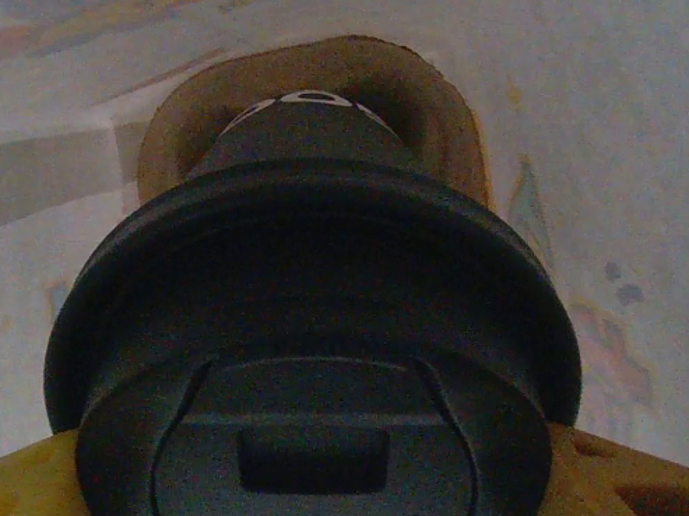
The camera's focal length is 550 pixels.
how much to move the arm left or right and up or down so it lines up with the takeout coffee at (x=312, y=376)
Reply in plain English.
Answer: Correction is 1 millimeter to the left and 29 millimeters up.
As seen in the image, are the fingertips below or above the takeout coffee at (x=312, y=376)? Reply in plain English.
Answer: In the image, the fingertips are below the takeout coffee at (x=312, y=376).
